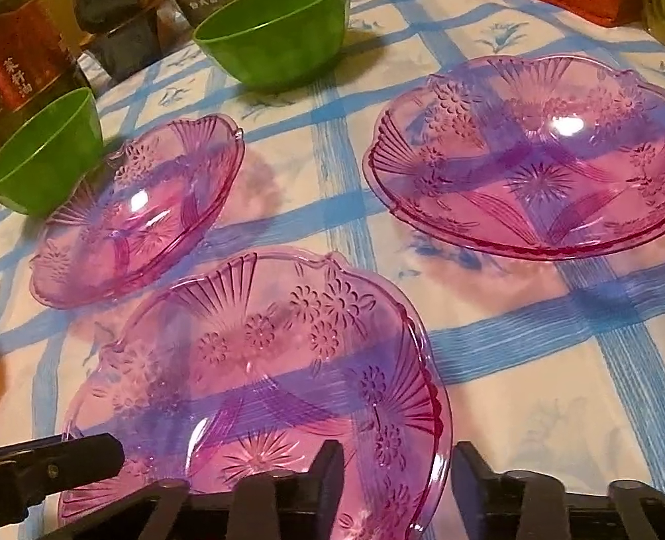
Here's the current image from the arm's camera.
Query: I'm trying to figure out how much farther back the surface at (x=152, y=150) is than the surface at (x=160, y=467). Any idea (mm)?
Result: ~162 mm.
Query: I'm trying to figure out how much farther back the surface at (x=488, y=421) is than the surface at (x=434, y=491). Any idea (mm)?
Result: ~47 mm.
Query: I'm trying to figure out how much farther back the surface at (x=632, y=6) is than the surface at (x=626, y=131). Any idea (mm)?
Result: ~99 mm.
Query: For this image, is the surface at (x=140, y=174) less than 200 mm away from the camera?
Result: No.
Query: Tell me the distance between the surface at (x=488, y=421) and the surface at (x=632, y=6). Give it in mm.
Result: ~416 mm.
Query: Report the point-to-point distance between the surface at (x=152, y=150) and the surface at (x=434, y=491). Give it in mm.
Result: ~346 mm.
